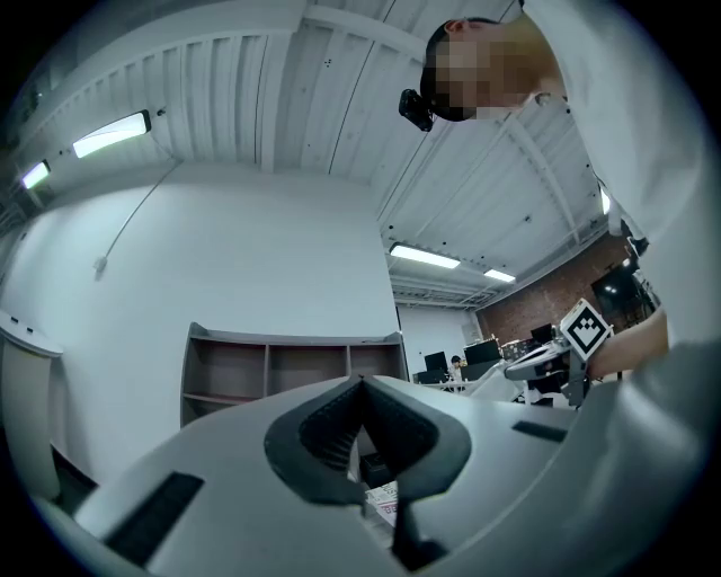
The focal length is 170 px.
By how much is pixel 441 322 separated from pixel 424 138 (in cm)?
441.6

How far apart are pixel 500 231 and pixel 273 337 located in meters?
3.527

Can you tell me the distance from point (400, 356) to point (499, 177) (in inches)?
96.62

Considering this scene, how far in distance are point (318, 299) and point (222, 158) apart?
6.001 ft

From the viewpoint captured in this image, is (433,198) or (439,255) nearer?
(433,198)

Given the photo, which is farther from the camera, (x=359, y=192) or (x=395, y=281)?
(x=395, y=281)

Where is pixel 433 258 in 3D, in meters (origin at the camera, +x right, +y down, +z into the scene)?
(1.016, -0.429, 2.215)

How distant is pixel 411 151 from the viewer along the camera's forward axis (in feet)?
4.523

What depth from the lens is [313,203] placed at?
1.217 meters

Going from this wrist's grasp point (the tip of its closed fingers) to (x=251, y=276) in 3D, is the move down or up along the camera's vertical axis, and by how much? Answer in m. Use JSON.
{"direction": "up", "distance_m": 0.121}

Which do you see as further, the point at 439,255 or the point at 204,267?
the point at 439,255

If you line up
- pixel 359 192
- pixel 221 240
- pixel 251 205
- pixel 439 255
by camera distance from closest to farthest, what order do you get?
pixel 221 240
pixel 251 205
pixel 359 192
pixel 439 255

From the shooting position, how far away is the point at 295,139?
1.191 m

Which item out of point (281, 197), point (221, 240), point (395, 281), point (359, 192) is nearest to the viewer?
point (221, 240)

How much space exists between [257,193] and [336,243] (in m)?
0.763

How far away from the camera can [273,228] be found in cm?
97.5

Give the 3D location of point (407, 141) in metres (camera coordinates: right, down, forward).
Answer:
(0.457, -1.420, 1.289)

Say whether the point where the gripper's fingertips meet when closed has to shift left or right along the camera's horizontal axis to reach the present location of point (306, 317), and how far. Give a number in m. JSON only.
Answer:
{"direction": "left", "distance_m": 0.262}

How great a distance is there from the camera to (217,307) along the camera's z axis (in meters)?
0.662

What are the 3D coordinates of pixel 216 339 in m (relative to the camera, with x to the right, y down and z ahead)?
(-0.522, 0.184, 0.503)

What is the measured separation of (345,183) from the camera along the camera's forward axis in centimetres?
154.7

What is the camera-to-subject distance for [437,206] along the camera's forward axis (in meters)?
1.996

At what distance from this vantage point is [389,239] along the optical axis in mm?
2510

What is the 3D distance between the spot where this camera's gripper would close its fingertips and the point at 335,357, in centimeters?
70.4

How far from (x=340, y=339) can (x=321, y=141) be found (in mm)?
1685

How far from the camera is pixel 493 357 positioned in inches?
79.88

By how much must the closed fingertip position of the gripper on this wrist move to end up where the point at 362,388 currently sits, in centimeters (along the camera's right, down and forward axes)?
(-0.6, 1.0, -1.0)
